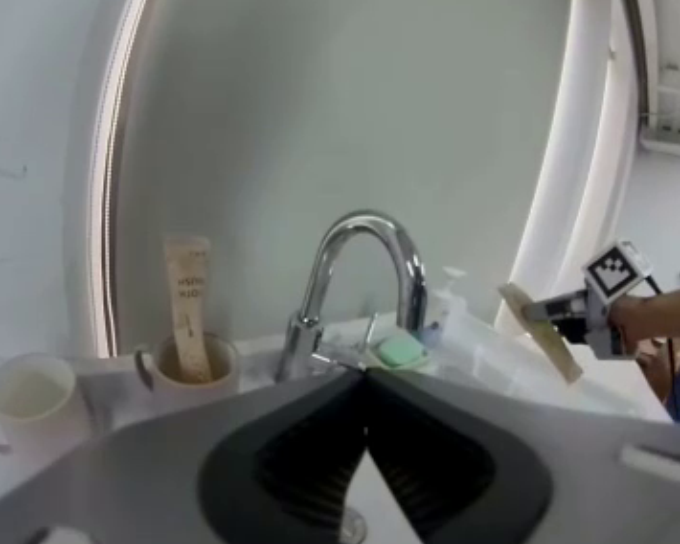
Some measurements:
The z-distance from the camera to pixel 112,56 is 235 mm.
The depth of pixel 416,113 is 576 mm.
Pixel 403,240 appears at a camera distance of 228 mm.
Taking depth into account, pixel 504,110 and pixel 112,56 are 1015 mm apart.
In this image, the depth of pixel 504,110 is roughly 769 mm.
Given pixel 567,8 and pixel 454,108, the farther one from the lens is pixel 567,8.
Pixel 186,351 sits 260 mm from the camera.
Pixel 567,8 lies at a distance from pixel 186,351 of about 1916 mm.
